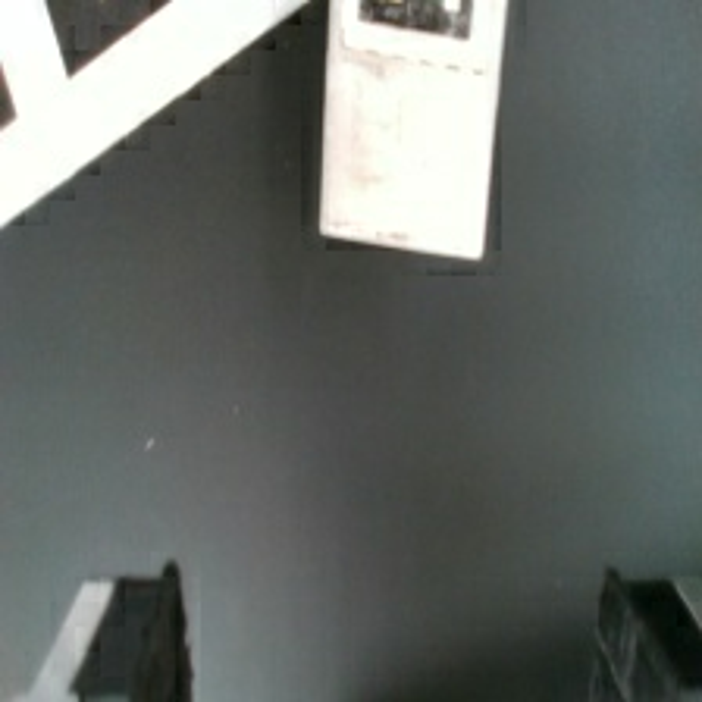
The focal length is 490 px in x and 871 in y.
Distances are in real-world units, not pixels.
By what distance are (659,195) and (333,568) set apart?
0.099m

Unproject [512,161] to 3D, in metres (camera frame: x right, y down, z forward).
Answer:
(0.038, -0.025, 0.120)

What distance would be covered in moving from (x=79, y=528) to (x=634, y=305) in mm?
149

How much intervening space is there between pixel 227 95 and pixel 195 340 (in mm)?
35

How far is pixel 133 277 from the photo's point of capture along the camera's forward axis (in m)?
0.122

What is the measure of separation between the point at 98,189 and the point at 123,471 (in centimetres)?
4.1

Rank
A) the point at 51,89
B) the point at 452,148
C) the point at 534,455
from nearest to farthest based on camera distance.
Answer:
the point at 452,148, the point at 51,89, the point at 534,455

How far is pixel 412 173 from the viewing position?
0.089 meters

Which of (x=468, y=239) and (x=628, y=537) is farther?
(x=628, y=537)

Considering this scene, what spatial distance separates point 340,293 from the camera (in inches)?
4.89

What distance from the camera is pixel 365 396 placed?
0.129m

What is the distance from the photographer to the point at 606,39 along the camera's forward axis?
116 mm

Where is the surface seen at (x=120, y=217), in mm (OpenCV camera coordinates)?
(-56, -17, 119)

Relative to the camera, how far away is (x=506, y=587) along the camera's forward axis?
14.0 centimetres

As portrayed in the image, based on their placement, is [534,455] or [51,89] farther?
[534,455]

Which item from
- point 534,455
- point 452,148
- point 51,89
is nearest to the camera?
point 452,148

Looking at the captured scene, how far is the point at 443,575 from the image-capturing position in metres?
0.139

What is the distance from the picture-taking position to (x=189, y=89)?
115mm

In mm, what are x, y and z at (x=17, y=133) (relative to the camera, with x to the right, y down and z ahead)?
(-79, -28, 115)

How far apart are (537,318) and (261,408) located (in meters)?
0.072

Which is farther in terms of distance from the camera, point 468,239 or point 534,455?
point 534,455

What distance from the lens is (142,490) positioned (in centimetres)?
13.2

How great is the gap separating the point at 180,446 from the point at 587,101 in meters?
0.112
